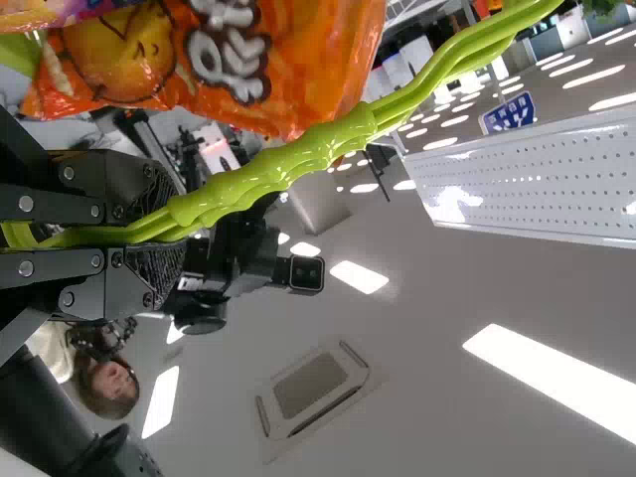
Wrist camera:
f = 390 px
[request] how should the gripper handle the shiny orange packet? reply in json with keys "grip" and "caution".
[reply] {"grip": "pinch it gently by an edge or a loose fold", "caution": "don't squeeze hard, the thin wrapper could tear or the contents could get crushed"}
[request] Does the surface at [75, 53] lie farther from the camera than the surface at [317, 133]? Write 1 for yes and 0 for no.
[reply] 1
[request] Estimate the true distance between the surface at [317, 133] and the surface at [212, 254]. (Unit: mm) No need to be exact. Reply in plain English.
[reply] The surface at [212, 254] lies at a distance from the surface at [317, 133] of about 263mm.
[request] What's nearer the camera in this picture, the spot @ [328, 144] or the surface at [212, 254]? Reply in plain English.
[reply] From the camera's viewpoint, the closer of the spot @ [328, 144] and the surface at [212, 254] is the spot @ [328, 144].
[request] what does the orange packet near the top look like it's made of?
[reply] thin, shiny plastic film
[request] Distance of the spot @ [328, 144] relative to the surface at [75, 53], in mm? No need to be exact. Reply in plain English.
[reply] The distance separating the surface at [75, 53] and the spot @ [328, 144] is roughly 199mm.
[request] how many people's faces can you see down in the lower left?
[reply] there's just one face there.
